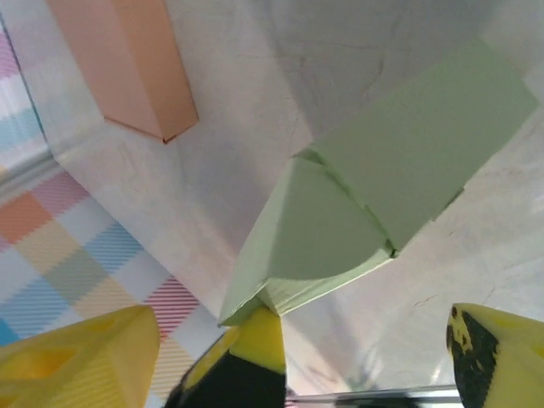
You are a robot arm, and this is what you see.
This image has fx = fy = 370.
Determine the left-right offset of the paper box near (105, 1) from the fingertips. (in centimetres) Leave out the unit. Positive means left.
Answer: 13.6
Estimate the camera's range to the paper box near (105, 1). (in centimetres) Leave out the unit.
Answer: 25.6
Give the up/down error between the gripper's forward axis and the paper box near (105, 1), measured in the wrist camera view. (in centimetres) Leave out the unit. Count up as positive.
Answer: 7.5
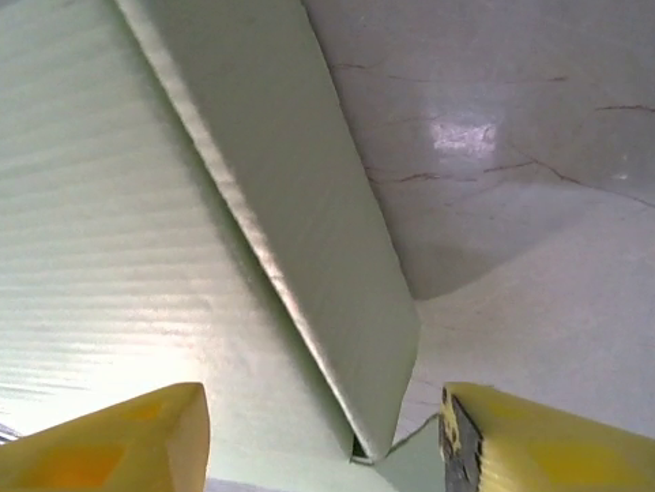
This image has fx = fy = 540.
Determine the left-right offset of the paper box near (131, 207) from the fingertips. (in centimetres) Leave out the unit. Positive means left.
Answer: 3.2
Estimate the camera's range to the paper box near (131, 207). (in centimetres) Leave out the unit.
Answer: 8.9
Give the up/down error between the gripper's forward axis and the paper box near (131, 207), measured in the wrist camera view. (in centimetres) Leave out the unit. Count up as positive.
Answer: 3.3
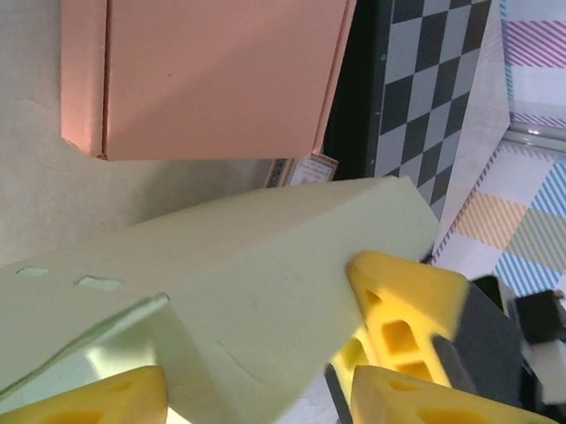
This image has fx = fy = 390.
Determine the left-right offset of the box near (169, 79) from the fingertips. (in centimetres) Leave out the unit. Use signs: + is left.
Answer: 3.8
Estimate the camera's range to the box near (169, 79). (in centimetres) Leave out the unit.
Answer: 17.1
Give the up/down error between the gripper's forward axis and the box near (169, 79), measured in the wrist camera view. (in centimetres) Leave out the unit. Use signs: + is up.
Answer: 6.0
